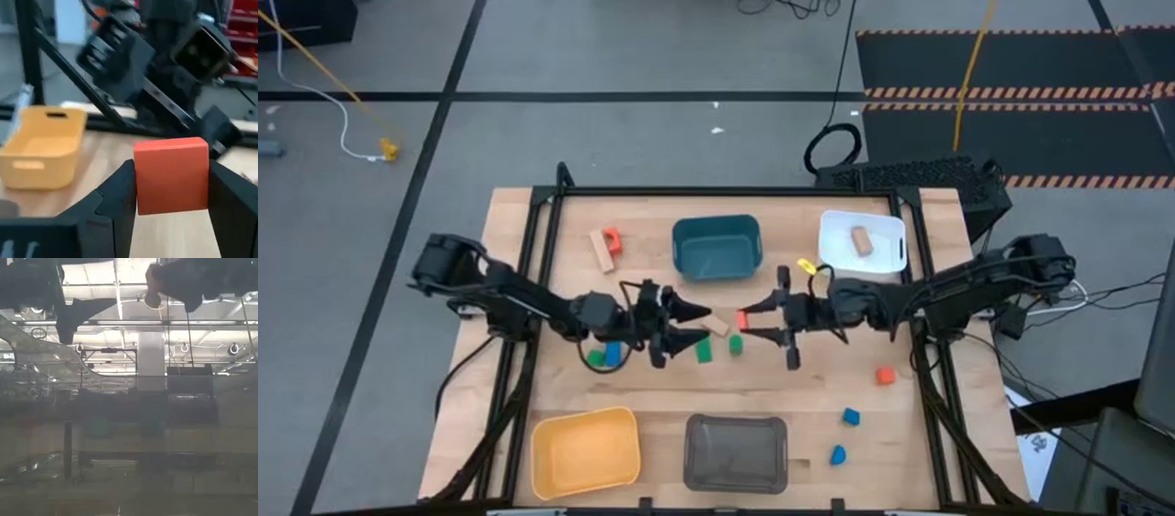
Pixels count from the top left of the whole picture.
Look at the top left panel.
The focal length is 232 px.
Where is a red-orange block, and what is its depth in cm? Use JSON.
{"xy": [171, 175], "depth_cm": 9.2}
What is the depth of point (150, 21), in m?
0.276
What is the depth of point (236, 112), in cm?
298.9
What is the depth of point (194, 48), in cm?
22.5
